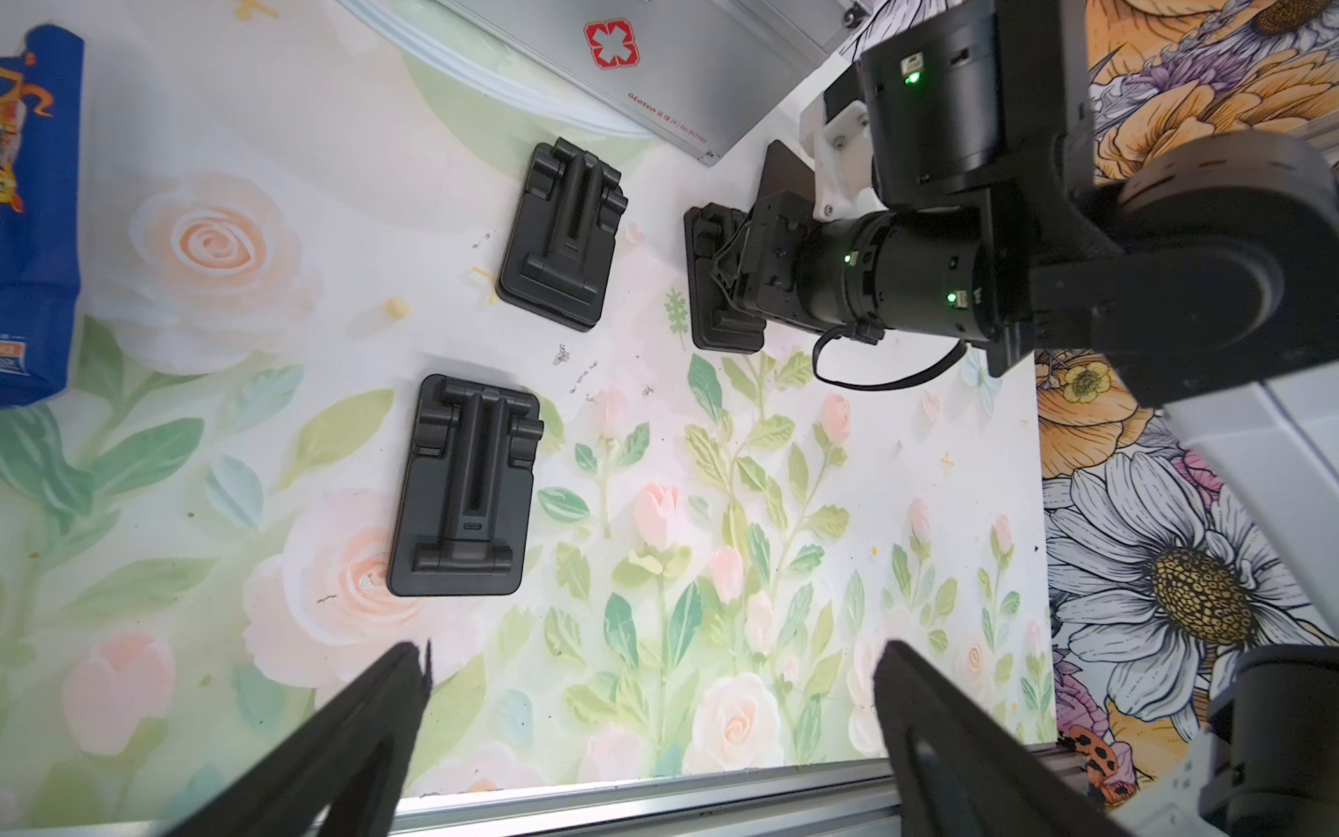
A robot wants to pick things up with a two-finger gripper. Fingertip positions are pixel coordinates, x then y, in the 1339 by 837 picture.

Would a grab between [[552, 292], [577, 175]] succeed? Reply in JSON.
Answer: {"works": false, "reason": "too_narrow"}

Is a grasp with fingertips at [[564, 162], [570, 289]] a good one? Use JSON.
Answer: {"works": false, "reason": "finger_hits_object"}

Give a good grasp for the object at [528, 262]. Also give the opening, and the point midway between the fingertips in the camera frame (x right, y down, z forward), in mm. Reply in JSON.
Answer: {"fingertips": [[499, 206], [619, 267]], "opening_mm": 90, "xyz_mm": [-64, -109, 330]}

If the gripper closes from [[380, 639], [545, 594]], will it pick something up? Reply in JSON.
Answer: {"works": false, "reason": "slips"}

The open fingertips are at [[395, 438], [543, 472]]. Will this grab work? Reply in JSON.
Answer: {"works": true}

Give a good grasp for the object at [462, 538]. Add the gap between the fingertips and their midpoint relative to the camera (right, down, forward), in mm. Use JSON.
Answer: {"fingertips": [[381, 476], [545, 494]], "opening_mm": 90, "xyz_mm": [-108, 44, 274]}

